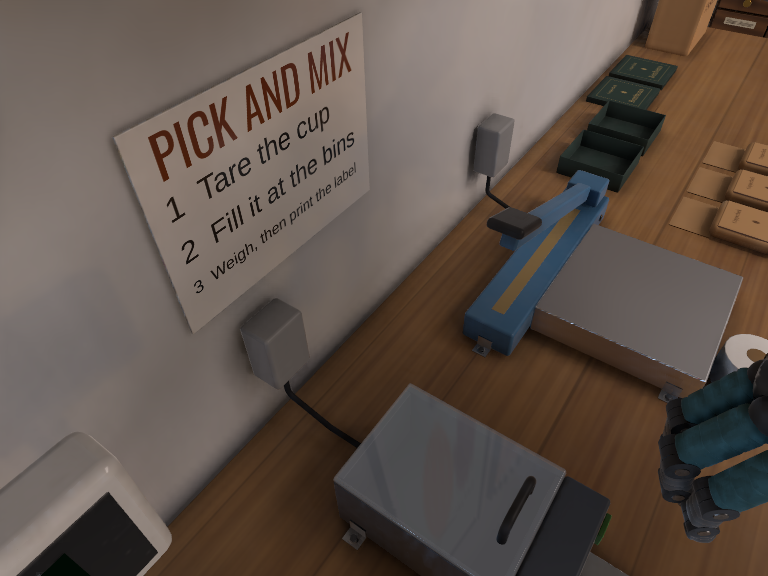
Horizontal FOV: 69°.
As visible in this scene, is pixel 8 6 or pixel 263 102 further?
pixel 263 102

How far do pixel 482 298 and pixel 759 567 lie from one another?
45.2 cm

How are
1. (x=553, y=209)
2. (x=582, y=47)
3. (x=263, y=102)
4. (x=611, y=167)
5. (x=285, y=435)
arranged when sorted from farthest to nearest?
(x=582, y=47) → (x=611, y=167) → (x=553, y=209) → (x=285, y=435) → (x=263, y=102)

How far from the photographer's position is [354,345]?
2.749ft

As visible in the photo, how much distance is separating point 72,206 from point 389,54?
40.2cm

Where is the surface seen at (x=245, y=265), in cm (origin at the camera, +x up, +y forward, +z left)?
(2.4, 58.0, 14.5)

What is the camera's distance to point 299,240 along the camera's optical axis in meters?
0.642

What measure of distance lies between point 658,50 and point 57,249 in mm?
1685

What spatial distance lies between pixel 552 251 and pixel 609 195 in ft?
0.928

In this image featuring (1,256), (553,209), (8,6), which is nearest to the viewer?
(8,6)

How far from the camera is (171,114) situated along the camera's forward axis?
43.3 cm

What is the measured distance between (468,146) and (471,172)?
69mm

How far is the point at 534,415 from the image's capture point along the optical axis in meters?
0.747

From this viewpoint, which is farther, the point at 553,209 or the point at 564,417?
the point at 553,209

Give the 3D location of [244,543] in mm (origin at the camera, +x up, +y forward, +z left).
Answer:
(-292, 635, 160)

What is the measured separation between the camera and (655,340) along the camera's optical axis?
770mm

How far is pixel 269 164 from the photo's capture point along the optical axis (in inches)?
21.58

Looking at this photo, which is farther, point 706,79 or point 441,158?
point 706,79

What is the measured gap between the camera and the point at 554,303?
82.3cm

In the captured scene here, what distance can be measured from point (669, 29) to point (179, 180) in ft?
5.136

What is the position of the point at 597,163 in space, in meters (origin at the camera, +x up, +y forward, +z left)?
(0.263, 1.173, -0.451)

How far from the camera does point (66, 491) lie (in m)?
0.244

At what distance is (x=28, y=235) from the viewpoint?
0.383m
